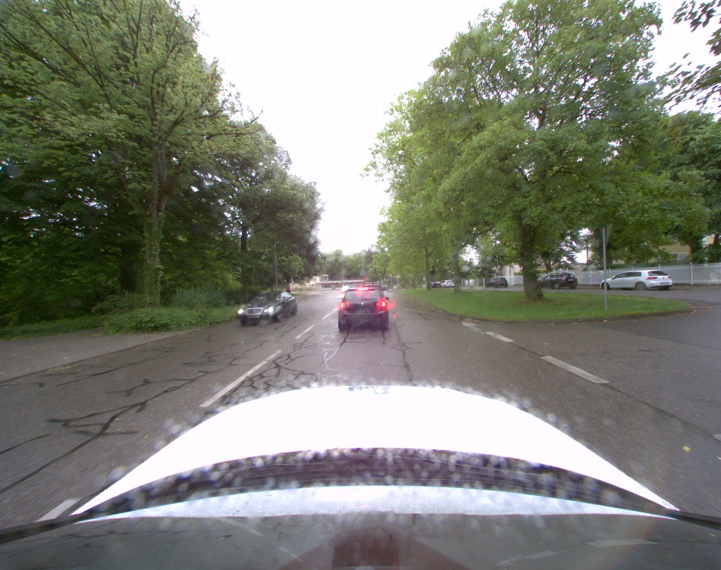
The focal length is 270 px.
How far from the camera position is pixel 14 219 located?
39.4 ft

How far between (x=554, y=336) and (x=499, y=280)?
33.9 metres

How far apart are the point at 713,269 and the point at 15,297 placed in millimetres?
43528

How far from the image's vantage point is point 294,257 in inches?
1593

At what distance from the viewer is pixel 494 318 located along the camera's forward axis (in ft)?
35.7

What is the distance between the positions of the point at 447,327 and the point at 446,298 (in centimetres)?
1344

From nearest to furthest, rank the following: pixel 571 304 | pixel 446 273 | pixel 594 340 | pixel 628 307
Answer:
pixel 594 340, pixel 628 307, pixel 571 304, pixel 446 273

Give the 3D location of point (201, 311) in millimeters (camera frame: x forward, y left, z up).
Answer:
(11964, 7286, -1220)

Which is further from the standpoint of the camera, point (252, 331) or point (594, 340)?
point (252, 331)

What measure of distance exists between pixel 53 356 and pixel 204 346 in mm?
3532

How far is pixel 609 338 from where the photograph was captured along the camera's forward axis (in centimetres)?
652

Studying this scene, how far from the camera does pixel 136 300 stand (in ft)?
37.8

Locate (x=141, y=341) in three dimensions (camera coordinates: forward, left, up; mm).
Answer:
(8542, 7108, -1826)

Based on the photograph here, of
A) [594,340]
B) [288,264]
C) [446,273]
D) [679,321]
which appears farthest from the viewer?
[446,273]

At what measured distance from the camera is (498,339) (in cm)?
735

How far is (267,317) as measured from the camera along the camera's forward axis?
39.8ft

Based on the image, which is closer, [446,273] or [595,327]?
[595,327]

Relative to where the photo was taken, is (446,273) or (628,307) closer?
(628,307)

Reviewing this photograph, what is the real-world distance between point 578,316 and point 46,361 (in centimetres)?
1517

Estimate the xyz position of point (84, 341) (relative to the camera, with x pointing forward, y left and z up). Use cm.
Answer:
(893, 929, -190)

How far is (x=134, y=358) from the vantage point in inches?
256

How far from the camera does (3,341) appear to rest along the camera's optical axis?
951cm

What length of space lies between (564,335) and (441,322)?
4.23 metres
